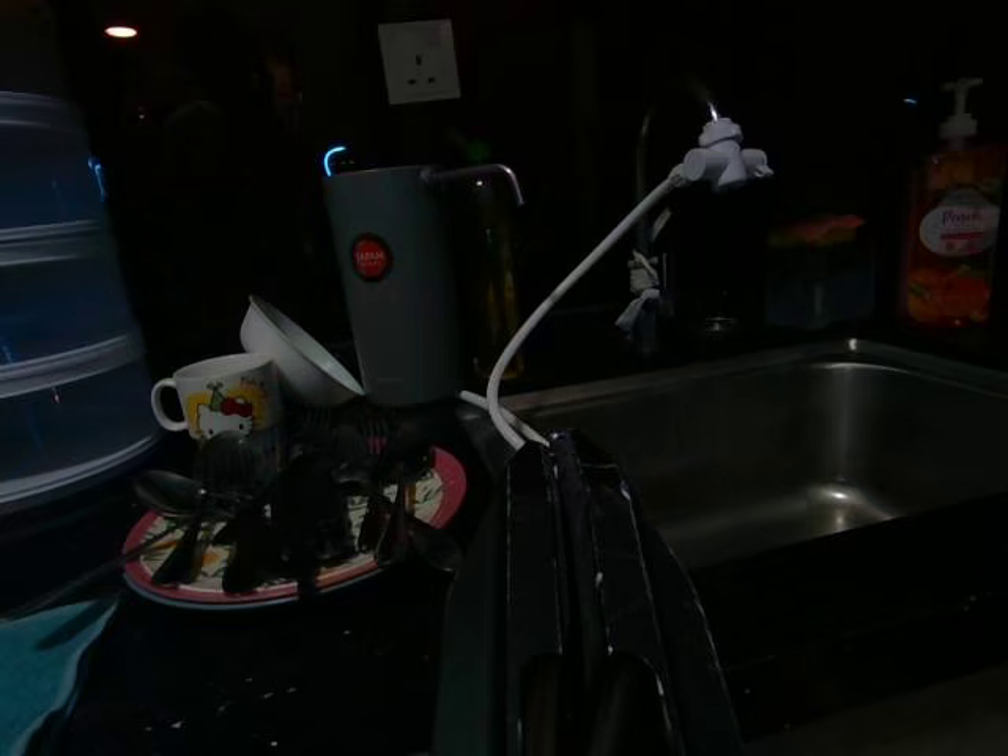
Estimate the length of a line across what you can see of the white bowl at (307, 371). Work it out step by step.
Actual span ~ 12.3 cm
Endpoints: (248, 313), (341, 403)
Span in pixels = sqrt((341 - 248)**2 + (403 - 313)**2) = 129 px
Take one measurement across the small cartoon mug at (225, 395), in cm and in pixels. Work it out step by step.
Actual span ~ 11.3 cm
Endpoints: (152, 407), (278, 388)
Span in pixels = sqrt((278 - 152)**2 + (407 - 388)**2) = 127 px
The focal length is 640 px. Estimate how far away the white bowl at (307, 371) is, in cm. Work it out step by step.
Distance from the camera = focal length * actual span / span in pixels = 640 * 12.3 / 129 = 61.0 cm
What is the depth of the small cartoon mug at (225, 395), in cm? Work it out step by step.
Distance from the camera = focal length * actual span / span in pixels = 640 * 11.3 / 127 = 56.9 cm
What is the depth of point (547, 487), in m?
0.087
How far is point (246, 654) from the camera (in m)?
0.306
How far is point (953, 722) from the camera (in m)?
0.346
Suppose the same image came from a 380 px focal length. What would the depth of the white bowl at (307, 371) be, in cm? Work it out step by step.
Distance from the camera = focal length * actual span / span in pixels = 380 * 12.3 / 129 = 36.2 cm
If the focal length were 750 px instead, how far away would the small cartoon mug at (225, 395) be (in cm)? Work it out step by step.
Distance from the camera = focal length * actual span / span in pixels = 750 * 11.3 / 127 = 66.7 cm
